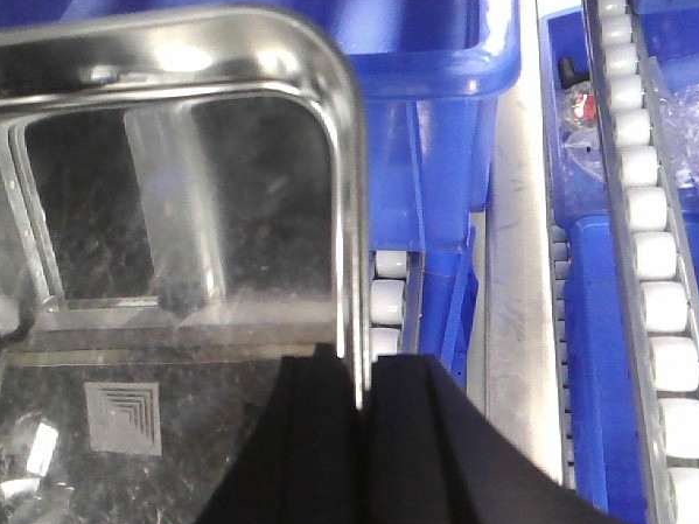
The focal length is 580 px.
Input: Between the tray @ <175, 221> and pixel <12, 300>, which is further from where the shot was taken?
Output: Pixel <12, 300>
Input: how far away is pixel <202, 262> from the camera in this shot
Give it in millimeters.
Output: 186 millimeters
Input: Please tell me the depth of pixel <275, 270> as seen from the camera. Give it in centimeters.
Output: 18 centimeters
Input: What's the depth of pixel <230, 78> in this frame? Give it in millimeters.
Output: 157 millimeters
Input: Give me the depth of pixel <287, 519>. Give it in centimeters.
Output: 7 centimeters
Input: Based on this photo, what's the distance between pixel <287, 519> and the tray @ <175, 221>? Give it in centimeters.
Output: 13 centimeters
